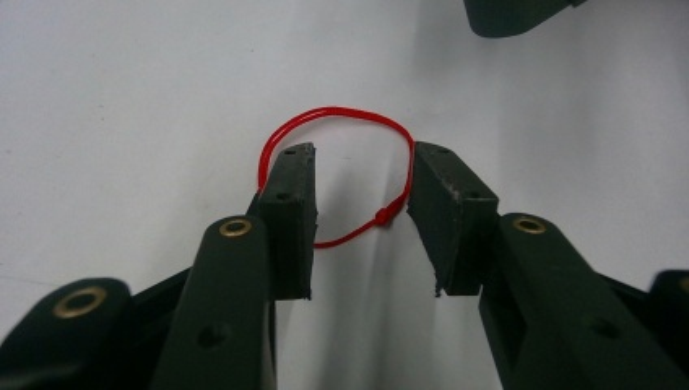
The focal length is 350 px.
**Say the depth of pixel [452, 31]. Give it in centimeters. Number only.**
14.2

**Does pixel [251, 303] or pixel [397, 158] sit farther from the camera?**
pixel [397, 158]

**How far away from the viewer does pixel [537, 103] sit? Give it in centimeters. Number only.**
12.4

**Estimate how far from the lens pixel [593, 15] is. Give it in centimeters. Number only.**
14.0

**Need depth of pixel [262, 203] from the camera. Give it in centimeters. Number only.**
6.3

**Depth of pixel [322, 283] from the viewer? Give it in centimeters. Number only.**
10.2

